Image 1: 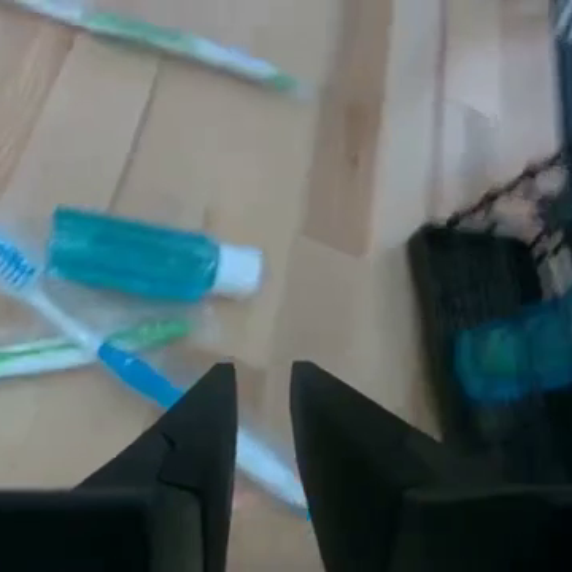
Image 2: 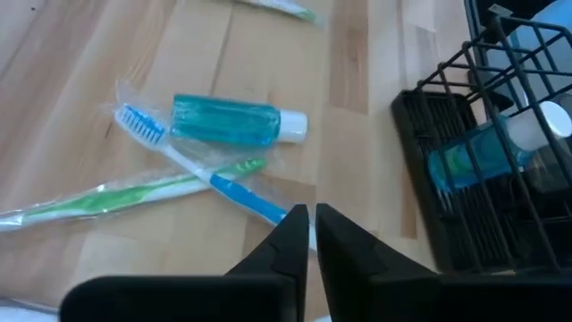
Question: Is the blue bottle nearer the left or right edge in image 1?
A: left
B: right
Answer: A

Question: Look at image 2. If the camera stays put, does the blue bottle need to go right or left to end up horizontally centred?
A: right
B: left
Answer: B

